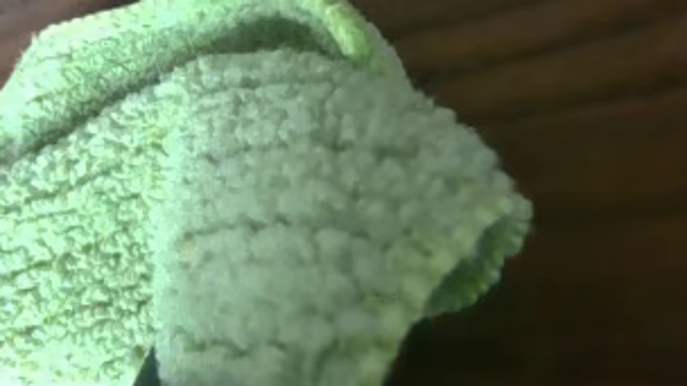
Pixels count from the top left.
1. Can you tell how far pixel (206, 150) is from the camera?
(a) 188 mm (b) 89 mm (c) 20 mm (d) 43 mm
(b) 89 mm
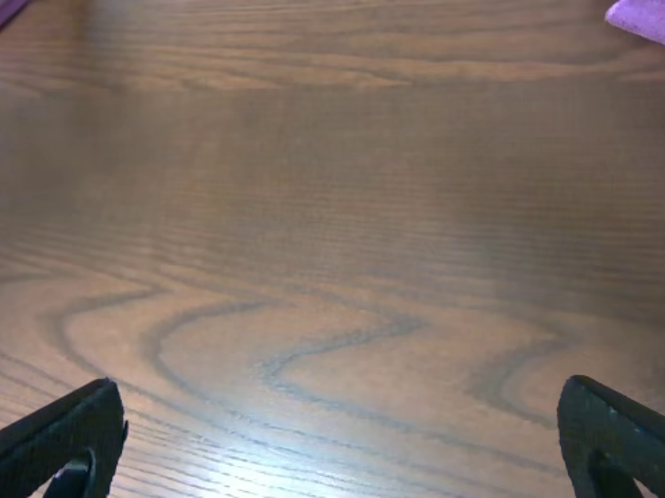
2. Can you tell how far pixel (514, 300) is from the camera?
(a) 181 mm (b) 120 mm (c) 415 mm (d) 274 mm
(d) 274 mm
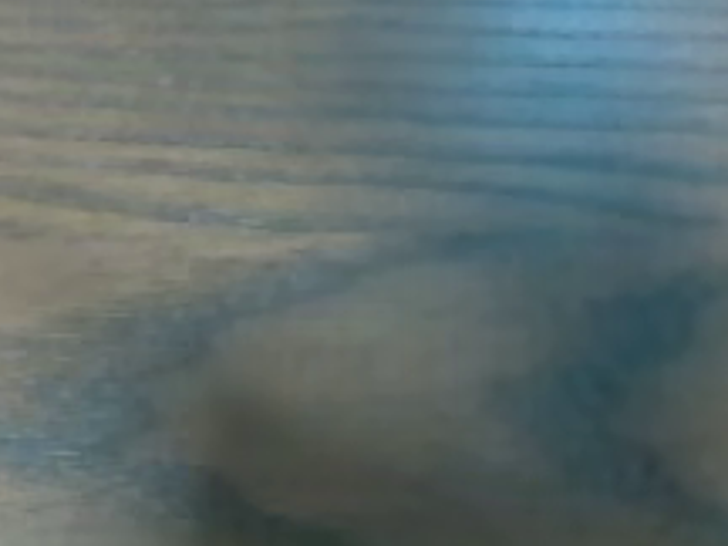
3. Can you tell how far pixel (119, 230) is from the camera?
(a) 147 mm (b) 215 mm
(b) 215 mm
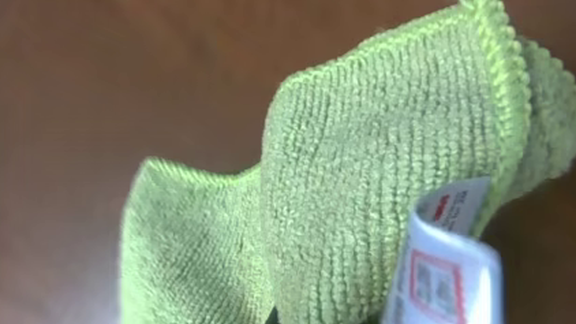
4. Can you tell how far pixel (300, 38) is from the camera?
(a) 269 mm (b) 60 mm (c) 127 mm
(a) 269 mm
